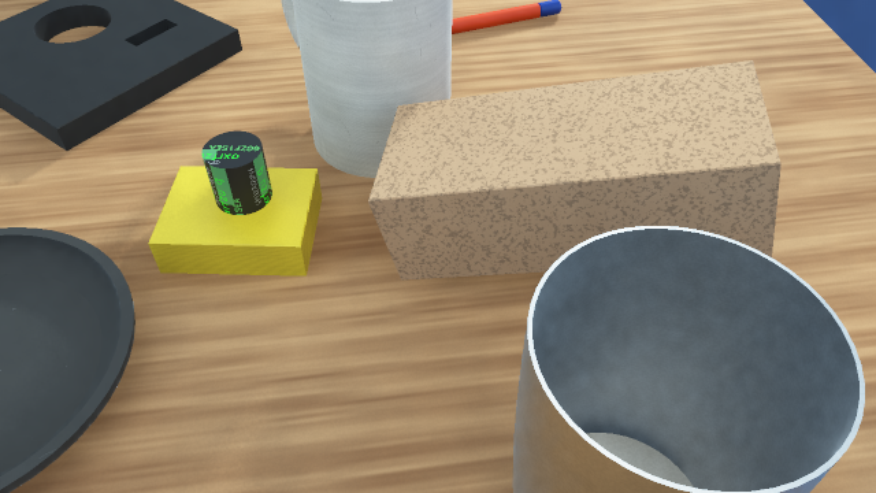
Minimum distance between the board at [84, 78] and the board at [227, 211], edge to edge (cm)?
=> 7.5
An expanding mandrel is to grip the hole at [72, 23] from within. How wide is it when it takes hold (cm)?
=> 4.3
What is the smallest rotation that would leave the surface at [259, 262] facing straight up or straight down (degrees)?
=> 90
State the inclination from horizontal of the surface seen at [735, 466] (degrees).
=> 86
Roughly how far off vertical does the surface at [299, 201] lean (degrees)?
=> 90
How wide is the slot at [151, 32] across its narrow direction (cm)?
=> 1.1
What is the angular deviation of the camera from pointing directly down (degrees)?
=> 43
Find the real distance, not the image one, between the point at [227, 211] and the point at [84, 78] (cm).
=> 14.6
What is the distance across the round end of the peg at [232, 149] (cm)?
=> 2.4
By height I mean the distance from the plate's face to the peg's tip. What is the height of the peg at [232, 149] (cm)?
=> 2.6
